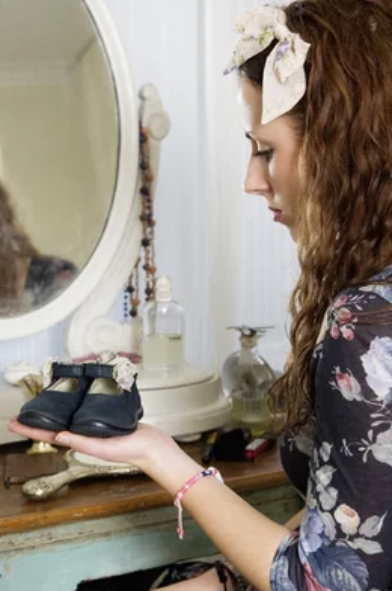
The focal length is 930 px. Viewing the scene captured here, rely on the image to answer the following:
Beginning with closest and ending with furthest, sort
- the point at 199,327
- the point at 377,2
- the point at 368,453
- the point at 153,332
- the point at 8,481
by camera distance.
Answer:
the point at 368,453 → the point at 377,2 → the point at 8,481 → the point at 153,332 → the point at 199,327

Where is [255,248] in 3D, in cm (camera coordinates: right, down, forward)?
(13, -10, 208)

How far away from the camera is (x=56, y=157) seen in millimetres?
1688

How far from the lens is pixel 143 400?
1539 mm

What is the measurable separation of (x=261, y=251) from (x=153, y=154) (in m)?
0.42

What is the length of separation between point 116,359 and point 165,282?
413 millimetres

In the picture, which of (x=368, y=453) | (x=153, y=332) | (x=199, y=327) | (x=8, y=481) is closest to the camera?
(x=368, y=453)

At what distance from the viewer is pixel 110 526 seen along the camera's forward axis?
51.8 inches

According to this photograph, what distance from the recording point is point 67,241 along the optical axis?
5.58ft

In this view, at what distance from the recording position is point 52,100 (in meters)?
1.68

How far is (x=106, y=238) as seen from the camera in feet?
5.68

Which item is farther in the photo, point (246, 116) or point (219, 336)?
point (219, 336)

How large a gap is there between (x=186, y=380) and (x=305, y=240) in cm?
54

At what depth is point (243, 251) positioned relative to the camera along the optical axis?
206 centimetres

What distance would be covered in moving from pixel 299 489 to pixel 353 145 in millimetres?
449

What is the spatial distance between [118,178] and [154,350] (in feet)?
1.09

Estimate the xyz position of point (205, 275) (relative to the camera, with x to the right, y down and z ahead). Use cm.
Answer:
(2, -4, 201)

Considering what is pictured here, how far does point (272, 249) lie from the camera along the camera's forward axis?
82.7 inches

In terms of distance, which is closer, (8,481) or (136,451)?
(136,451)

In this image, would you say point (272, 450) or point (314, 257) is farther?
point (272, 450)

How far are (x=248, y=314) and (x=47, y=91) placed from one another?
2.25 ft

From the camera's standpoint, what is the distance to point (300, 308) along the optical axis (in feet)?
3.84

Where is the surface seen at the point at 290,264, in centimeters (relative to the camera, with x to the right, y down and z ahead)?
(21, -7, 211)
